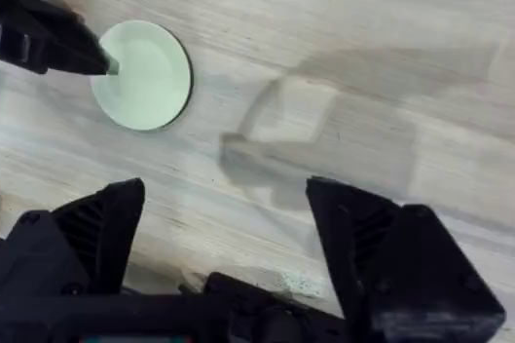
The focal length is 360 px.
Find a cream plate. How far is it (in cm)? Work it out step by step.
Pixel: (141, 75)
Edges: (130, 128), (155, 25)
Size in the image = √((155 − 130)² + (128 − 25)²) = 106 px
Physical size ≈ 11.4 cm
Depth = focal length × physical size ÷ size in the image = 360 × 11.4 ÷ 106 = 38.7 cm
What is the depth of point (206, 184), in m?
0.404
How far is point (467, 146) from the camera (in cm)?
34.3
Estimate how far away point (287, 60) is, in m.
0.356
